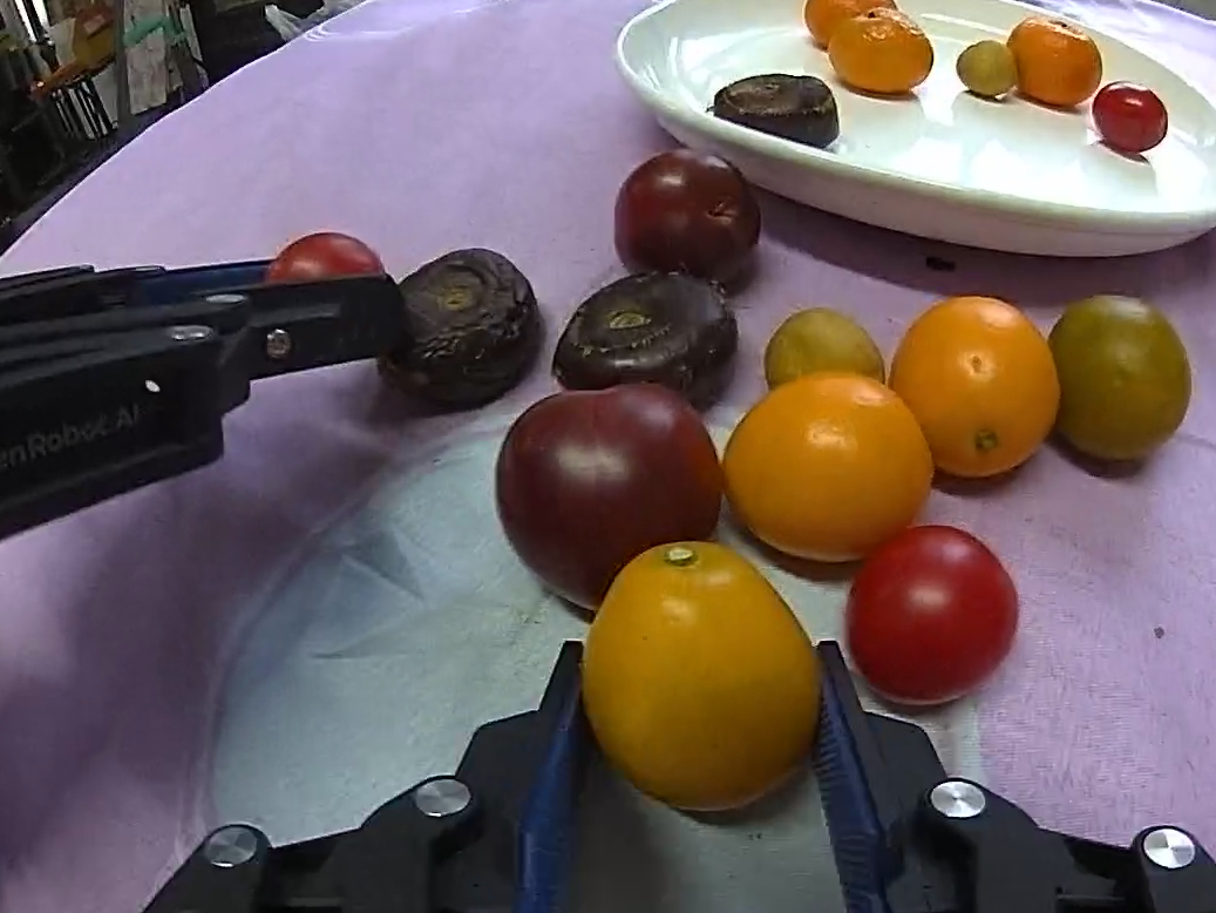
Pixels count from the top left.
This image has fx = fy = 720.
Question: In the picture, does the path from the white plate seen at column 1014, row 176 to the red cherry tomato seen at column 930, row 604 go down or up?
Answer: down

Question: quick one: does the white plate seen at column 1014, row 176 move right or left to get to the larger fruit seen at column 695, row 668?
Answer: left

Question: Moving the red cherry tomato seen at column 930, row 604 toward the larger fruit seen at column 695, row 668: is that a move to the left or to the right in this view?
Answer: left

Question: In the robot's view, is the larger fruit seen at column 695, row 668 narrower than 0.068 m?
Answer: Yes.

Question: Versus the larger fruit seen at column 695, row 668, is the white plate seen at column 1014, row 176 closer or farther in camera depth?
Answer: farther

Question: In the image, is the larger fruit seen at column 695, row 668 up or down from the white plate seen at column 1014, row 176?
Answer: down

Question: Tell me whether the white plate seen at column 1014, row 176 has to head closer to the camera or farther from the camera to reach the red cherry tomato seen at column 930, row 604.
Answer: closer

